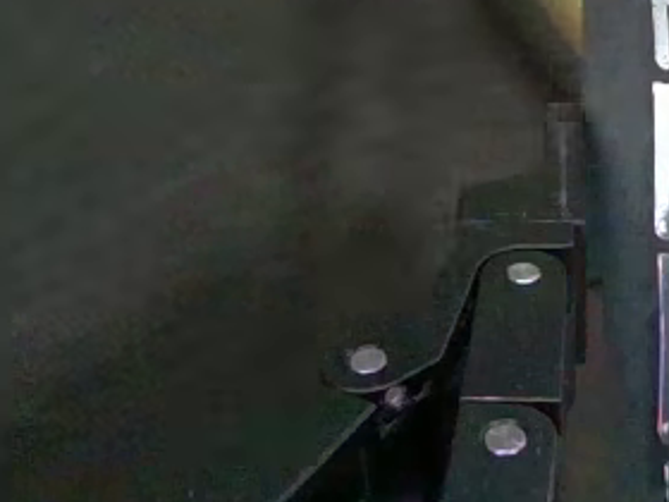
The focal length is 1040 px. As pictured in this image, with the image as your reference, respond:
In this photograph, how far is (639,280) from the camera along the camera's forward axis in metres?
0.141

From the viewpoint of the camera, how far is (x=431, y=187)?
0.984 ft

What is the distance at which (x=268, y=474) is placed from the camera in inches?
3.88

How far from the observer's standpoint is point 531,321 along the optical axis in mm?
115
